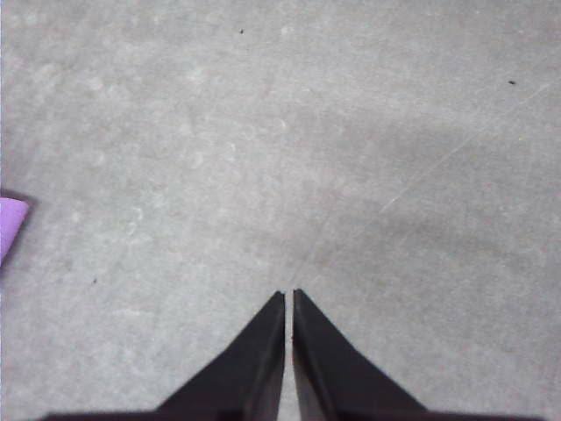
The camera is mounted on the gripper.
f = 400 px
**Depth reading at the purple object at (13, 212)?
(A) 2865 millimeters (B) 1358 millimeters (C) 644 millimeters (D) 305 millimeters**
D

